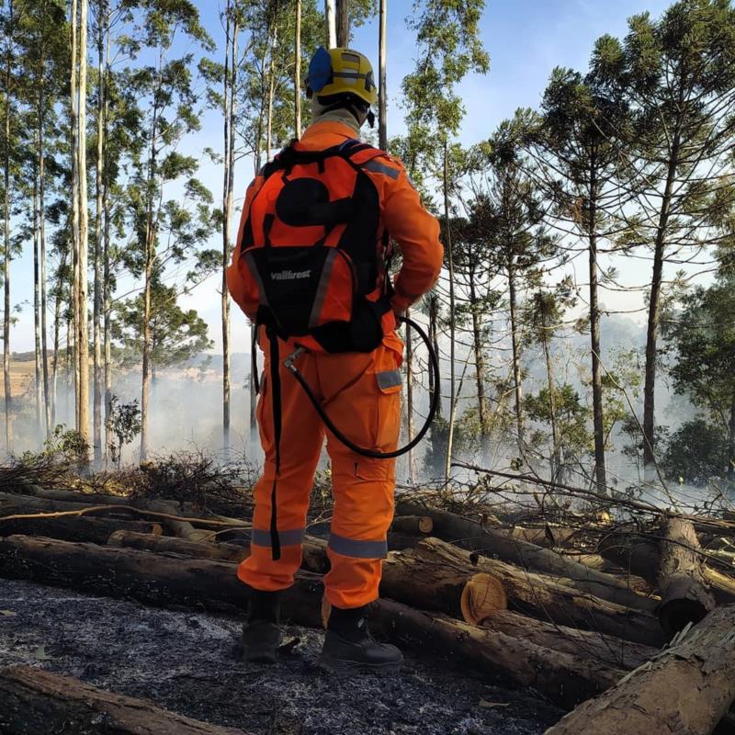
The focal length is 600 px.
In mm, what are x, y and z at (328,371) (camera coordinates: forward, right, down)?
(2275, -148, 16)

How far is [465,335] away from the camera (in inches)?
898

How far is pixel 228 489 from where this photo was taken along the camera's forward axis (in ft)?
18.7

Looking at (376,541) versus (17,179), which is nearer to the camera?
(376,541)

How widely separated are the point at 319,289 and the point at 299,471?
740 mm

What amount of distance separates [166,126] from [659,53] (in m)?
19.3

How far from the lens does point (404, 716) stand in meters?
1.93

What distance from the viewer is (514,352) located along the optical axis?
21.1m

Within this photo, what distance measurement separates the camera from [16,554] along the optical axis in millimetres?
3354

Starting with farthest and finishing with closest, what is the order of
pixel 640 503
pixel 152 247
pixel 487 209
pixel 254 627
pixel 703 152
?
1. pixel 152 247
2. pixel 487 209
3. pixel 703 152
4. pixel 640 503
5. pixel 254 627

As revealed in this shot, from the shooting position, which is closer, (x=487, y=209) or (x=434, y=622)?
(x=434, y=622)

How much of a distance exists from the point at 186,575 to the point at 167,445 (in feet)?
132

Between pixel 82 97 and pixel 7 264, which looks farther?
pixel 7 264

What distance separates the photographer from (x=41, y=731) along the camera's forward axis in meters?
1.46

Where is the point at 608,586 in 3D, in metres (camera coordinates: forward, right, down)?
(2.92, 1.17, 1.06)

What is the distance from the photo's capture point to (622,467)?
32719 mm

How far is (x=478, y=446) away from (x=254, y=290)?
71.6 feet

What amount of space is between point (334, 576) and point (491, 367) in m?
21.2

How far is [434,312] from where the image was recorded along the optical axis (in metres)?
20.8

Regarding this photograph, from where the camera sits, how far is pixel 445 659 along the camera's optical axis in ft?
7.89

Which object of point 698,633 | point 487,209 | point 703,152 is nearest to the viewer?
point 698,633

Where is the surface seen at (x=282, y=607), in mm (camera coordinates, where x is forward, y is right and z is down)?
(2721, -384, 1086)

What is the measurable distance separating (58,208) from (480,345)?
1982 cm
